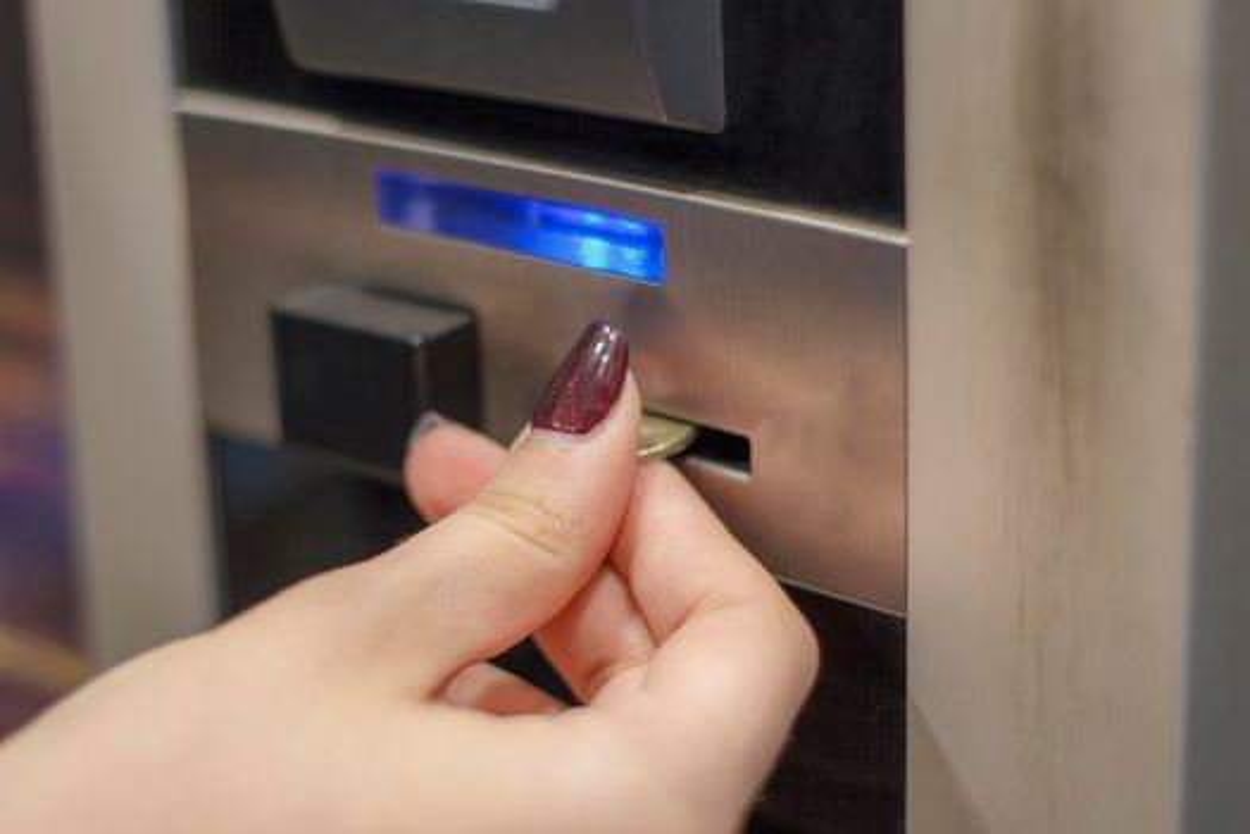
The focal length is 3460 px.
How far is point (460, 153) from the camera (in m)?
0.588
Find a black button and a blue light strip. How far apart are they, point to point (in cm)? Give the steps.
Black button: pixel (370, 370), depth ~ 60.4 cm
Blue light strip: pixel (525, 225), depth ~ 58.6 cm
Gap across the image ~ 3.7 cm
Depth gap = 60.4 - 58.6 = 1.8 cm
Total distance = sqrt(gap across the image**2 + depth gap**2) = sqrt(3.7**2 + 1.8**2) = 4.1 cm
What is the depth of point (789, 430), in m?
0.554
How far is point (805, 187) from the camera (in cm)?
54.6
